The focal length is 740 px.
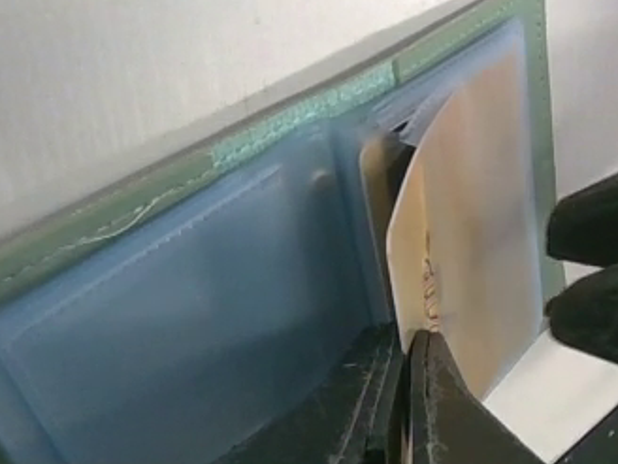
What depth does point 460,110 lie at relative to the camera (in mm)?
166

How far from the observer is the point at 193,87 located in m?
0.133

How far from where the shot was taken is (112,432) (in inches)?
5.07

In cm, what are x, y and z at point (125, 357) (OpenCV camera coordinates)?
(-3.0, 2.1, 12.8)

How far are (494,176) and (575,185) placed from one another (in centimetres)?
5.1

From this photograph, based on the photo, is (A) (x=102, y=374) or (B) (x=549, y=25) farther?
(B) (x=549, y=25)

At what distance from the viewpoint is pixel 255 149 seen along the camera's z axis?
0.455ft

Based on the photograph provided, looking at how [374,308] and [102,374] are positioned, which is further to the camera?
[374,308]

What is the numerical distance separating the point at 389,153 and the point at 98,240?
5.8cm

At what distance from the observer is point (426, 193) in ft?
0.518

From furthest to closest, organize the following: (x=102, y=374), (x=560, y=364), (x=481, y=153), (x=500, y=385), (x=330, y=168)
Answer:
(x=560, y=364), (x=500, y=385), (x=481, y=153), (x=330, y=168), (x=102, y=374)

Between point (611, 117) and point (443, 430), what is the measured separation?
169 mm

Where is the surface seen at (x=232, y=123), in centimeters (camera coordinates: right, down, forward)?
(-1.3, -2.0, 14.0)

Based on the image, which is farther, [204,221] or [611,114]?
[611,114]

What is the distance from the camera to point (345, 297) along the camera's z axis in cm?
15.7

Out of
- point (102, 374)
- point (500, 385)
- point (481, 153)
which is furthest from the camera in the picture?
point (500, 385)

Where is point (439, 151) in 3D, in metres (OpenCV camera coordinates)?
(0.029, -0.018, 0.161)

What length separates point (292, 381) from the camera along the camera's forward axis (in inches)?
6.01

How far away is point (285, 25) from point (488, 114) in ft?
0.192

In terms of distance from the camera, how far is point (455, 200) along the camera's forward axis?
6.64 inches

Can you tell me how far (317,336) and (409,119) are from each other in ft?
0.161

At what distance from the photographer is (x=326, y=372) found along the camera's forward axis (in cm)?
15.8

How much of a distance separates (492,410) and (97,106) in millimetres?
148
